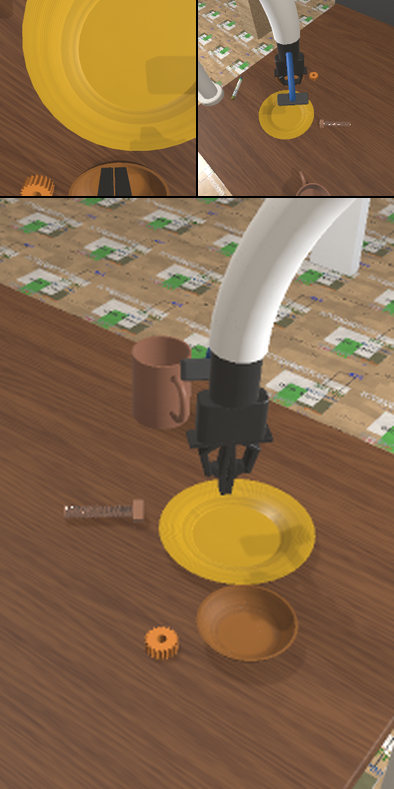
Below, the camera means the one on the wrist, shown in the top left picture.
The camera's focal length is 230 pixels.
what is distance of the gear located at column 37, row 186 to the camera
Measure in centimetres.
~24.9 cm

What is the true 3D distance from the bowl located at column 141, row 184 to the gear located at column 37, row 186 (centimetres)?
~11.4 cm

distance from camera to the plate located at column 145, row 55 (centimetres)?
~18.5 cm

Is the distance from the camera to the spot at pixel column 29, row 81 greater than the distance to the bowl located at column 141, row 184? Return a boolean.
false

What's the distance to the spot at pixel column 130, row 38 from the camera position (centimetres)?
~18.0 cm

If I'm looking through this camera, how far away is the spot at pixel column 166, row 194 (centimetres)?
~23.4 cm

